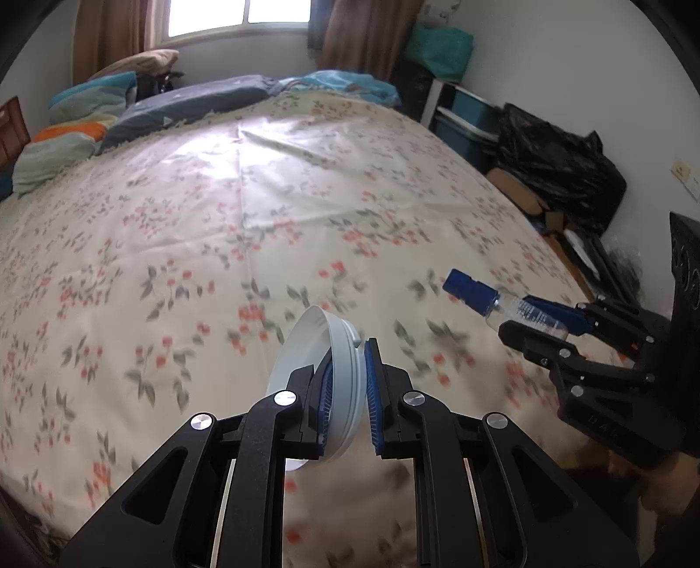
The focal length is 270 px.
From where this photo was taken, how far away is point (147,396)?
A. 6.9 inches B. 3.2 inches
A. 6.9 inches
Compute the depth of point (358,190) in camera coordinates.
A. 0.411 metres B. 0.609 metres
A. 0.411 metres
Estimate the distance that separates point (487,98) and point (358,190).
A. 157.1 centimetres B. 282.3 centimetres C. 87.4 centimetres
A. 157.1 centimetres
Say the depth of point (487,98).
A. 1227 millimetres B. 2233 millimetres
A. 1227 millimetres
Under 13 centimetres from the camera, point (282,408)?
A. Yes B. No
A. Yes
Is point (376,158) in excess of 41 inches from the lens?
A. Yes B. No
B. No
